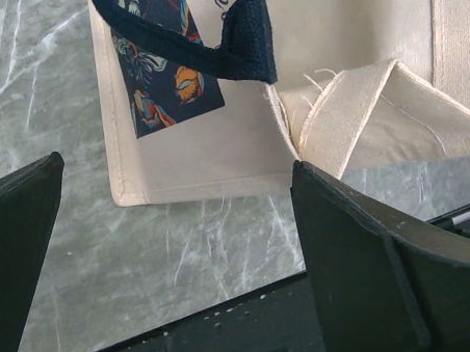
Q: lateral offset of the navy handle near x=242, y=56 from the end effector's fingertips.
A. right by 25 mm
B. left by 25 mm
A.
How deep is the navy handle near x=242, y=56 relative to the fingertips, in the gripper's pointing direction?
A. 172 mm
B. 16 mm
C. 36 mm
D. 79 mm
C.
